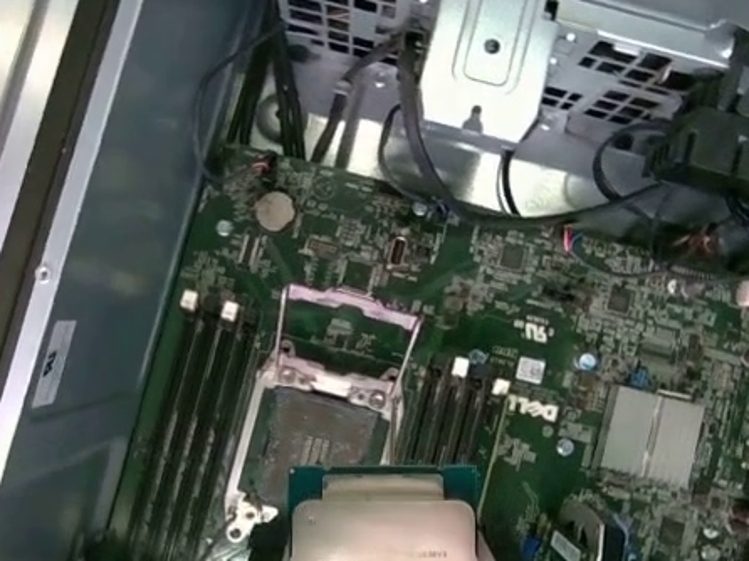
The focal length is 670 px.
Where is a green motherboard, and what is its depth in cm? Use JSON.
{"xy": [597, 392], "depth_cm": 33.5}
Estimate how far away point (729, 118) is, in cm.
26.7
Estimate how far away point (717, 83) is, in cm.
27.0
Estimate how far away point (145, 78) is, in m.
0.232
